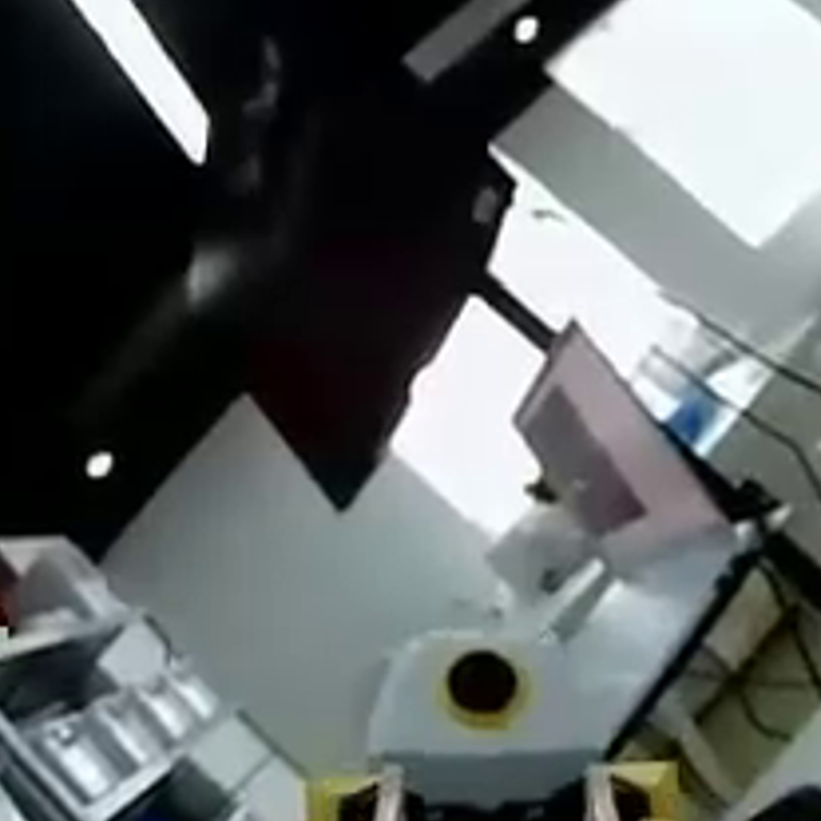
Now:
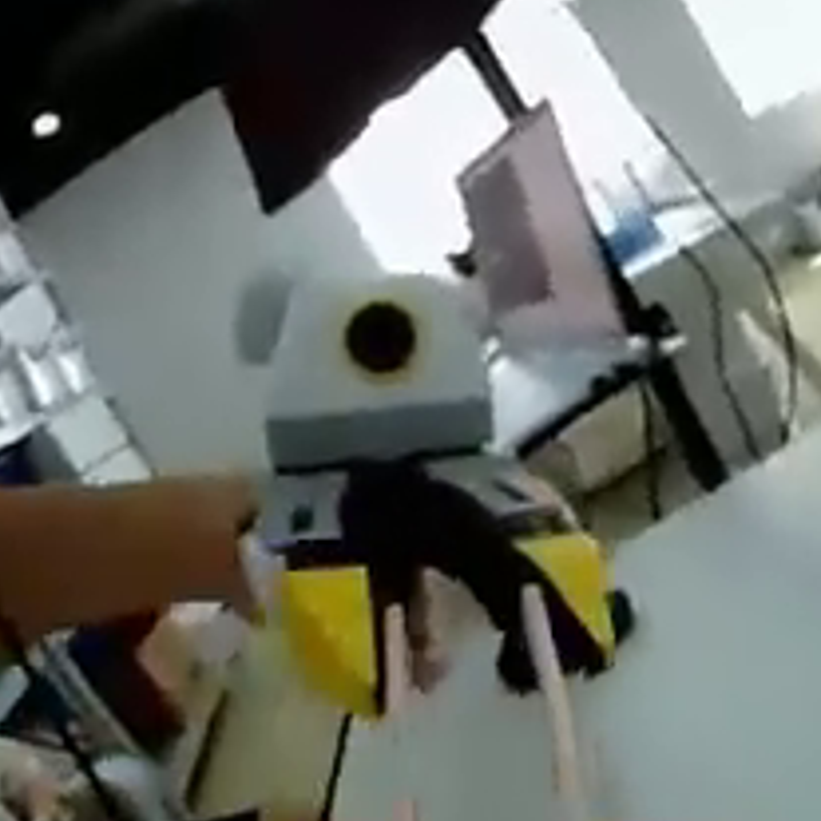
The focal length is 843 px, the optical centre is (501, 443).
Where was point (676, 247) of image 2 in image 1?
[737, 410]
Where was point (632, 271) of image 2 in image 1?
[705, 448]
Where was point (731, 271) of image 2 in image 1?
[798, 414]
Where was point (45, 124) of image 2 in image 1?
[98, 465]
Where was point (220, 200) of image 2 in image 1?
[289, 497]
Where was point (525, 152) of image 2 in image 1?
[568, 373]
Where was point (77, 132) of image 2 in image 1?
[131, 465]
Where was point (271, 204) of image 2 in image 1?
[341, 502]
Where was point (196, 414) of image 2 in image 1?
[327, 707]
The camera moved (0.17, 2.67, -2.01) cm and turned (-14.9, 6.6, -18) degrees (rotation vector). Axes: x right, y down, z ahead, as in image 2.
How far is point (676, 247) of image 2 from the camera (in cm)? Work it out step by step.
Match in image 1: (737, 410)
Lens distortion: small
With the camera's turn undone = (737, 410) rotated by (14.9, -6.6, 18) degrees = (675, 252)
Disparity in y = 252 − 247 = 5 px, too small to triangulate
Depth by eye ≈ 211.7 cm
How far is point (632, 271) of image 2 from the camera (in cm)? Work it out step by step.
Match in image 1: (705, 448)
Lens distortion: small
With the camera's turn undone = (705, 448) rotated by (14.9, -6.6, 18) degrees = (632, 279)
Disparity in y = 279 − 271 = 8 px, too small to triangulate
Depth by eye ≈ 213.1 cm
